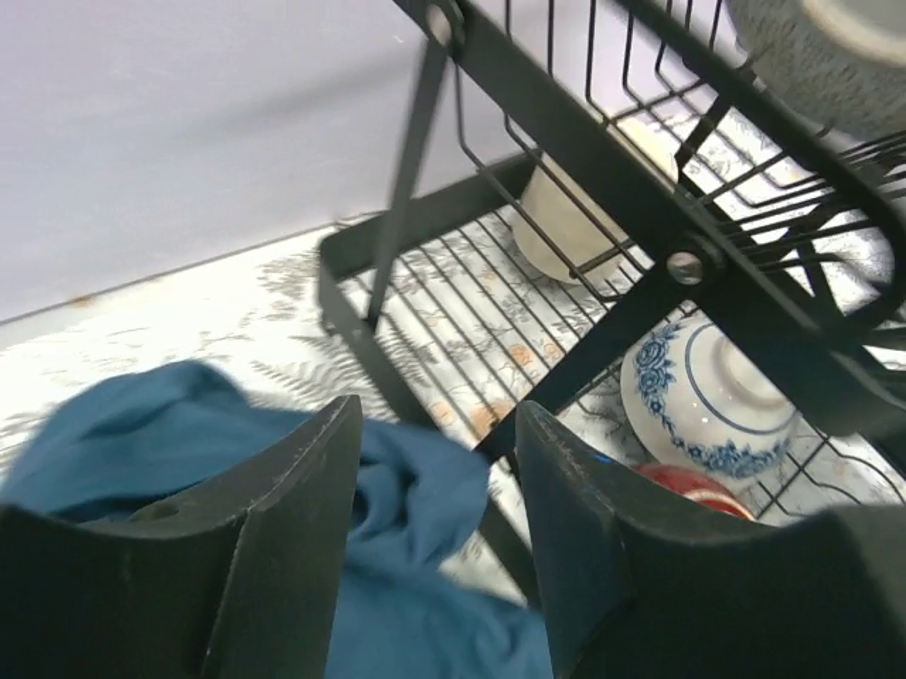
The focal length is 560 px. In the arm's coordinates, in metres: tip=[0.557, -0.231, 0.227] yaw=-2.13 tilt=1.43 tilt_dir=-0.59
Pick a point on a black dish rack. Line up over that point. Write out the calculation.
Black dish rack: at (712, 244)
Going straight down, the gripper lands at: (388, 513)
Gap right in the picture: about 0.063 m
Gap up in the picture: about 0.033 m
Picture right, in the arm's axes = (cos(yaw), sin(yaw)) = (cos(-2.13), sin(-2.13)) = (-0.531, -0.848)
Picture up, in the arm's axes = (-sin(yaw), cos(yaw)) = (0.848, -0.531)
Move = gap right * picture right + gap up * picture up = 0.063 * (-0.531, -0.848) + 0.033 * (0.848, -0.531) = (-0.005, -0.071) m
Target = tip + move = (0.557, -0.231) + (-0.005, -0.071) = (0.552, -0.302) m
Length of the move = sqrt((-0.005)^2 + (-0.071)^2) = 0.071 m
Lined up before the move (within 0.02 m)? 0.071 >= 0.02, so no
